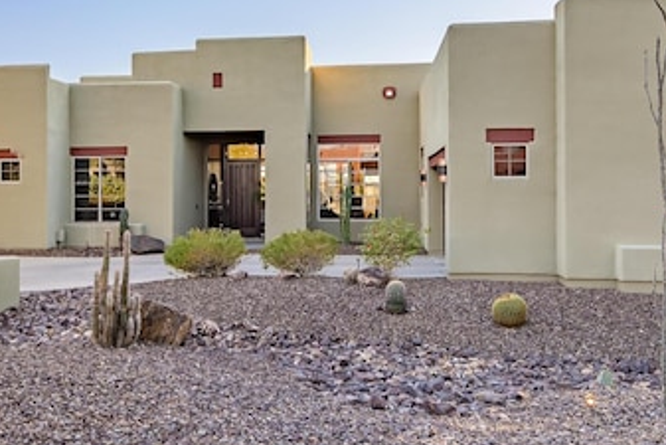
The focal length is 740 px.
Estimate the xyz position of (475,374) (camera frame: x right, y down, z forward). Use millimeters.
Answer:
(1250, 1358, 6911)

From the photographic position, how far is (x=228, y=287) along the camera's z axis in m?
9.89

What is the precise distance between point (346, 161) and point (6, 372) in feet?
52.4

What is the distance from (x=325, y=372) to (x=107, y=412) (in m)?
3.24

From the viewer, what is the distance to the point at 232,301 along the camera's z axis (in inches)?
355

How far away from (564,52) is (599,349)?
480 cm

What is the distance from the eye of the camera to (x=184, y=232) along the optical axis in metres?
18.1

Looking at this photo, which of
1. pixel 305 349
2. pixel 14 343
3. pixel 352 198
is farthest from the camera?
pixel 352 198

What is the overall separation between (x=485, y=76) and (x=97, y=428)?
381 inches

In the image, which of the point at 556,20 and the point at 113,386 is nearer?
the point at 113,386

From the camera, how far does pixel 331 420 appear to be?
4.18 m

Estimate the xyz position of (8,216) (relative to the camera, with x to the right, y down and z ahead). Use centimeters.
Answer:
(-734, -13, 1604)

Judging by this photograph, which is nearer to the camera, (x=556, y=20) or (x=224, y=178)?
(x=556, y=20)

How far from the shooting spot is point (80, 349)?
17.7ft

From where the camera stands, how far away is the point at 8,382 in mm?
3803

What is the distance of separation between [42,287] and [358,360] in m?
5.26

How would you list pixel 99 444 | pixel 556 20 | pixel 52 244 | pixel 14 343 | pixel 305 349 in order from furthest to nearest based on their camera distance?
pixel 52 244
pixel 556 20
pixel 305 349
pixel 14 343
pixel 99 444

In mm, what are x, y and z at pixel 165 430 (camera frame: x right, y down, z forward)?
(-773, 951, 3363)

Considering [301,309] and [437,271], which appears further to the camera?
[437,271]

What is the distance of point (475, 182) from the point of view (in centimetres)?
1191

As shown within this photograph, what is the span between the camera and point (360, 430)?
13.2 ft

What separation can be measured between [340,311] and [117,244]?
9.08 m

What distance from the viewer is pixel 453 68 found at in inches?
463
